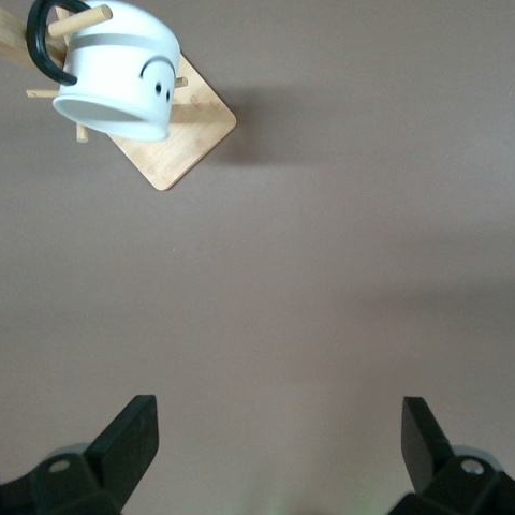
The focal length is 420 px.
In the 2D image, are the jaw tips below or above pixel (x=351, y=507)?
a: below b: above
b
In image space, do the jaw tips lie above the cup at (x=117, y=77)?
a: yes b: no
b
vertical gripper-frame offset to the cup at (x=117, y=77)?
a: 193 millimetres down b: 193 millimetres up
b
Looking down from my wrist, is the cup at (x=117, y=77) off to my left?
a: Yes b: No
a
